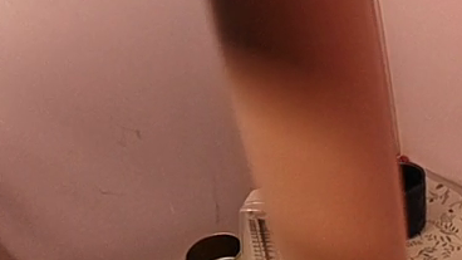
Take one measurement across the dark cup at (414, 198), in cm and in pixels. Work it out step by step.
Actual span ≈ 10.0 cm
Edges: (411, 164), (419, 233)
Apparent span = √((419 - 411)² + (233 - 164)²) = 69 px
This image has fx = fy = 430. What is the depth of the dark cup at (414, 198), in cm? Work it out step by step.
Distance = focal length × actual span / apparent span = 430 × 10.0 / 69 = 62.3 cm
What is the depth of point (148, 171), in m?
0.65
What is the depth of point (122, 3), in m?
0.58
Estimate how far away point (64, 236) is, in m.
0.61
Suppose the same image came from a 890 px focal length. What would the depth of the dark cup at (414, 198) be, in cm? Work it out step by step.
Distance = focal length × actual span / apparent span = 890 × 10.0 / 69 = 129.0 cm
